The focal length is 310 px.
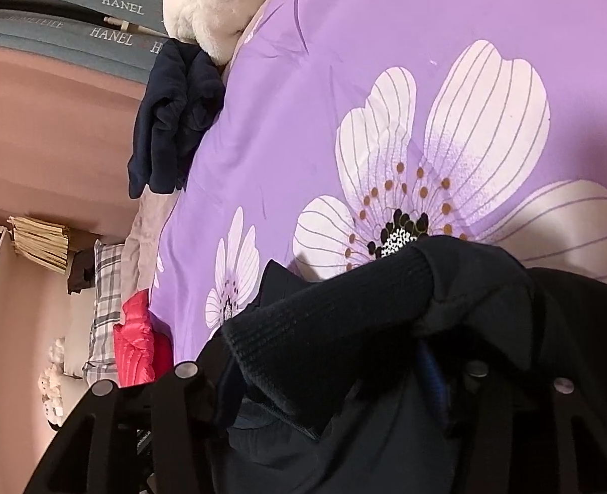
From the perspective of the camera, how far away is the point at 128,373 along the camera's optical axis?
71.8 cm

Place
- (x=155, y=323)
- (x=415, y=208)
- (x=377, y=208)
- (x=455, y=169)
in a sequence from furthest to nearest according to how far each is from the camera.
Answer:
(x=155, y=323), (x=377, y=208), (x=415, y=208), (x=455, y=169)

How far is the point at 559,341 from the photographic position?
6.8 cm

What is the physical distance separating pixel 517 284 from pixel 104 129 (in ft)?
4.709

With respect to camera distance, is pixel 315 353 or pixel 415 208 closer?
pixel 315 353

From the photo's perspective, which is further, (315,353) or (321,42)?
(321,42)

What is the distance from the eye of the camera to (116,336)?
2.630 ft

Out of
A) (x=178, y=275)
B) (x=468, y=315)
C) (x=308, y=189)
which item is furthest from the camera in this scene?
(x=178, y=275)

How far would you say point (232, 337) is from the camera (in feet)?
0.250

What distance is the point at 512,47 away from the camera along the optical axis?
10.7 centimetres

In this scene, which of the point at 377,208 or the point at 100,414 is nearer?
the point at 100,414

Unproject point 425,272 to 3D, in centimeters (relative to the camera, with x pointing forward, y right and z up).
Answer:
(8.4, 3.5, -0.7)

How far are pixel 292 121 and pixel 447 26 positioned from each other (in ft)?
0.640

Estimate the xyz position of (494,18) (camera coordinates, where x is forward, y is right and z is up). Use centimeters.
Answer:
(11.4, 10.5, 12.9)

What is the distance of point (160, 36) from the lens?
0.848 m

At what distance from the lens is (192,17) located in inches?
14.83

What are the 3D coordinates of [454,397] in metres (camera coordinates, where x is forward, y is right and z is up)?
(0.067, 0.038, -0.040)

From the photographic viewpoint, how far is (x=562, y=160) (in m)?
0.089

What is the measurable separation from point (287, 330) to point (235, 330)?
14 mm

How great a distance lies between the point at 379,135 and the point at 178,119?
0.333m

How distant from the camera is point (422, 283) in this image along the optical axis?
8.3cm

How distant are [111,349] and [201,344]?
2.629 feet

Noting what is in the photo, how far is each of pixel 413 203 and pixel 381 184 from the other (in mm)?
31
